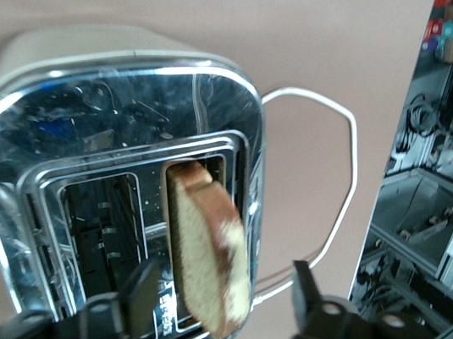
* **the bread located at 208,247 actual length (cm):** 10.7
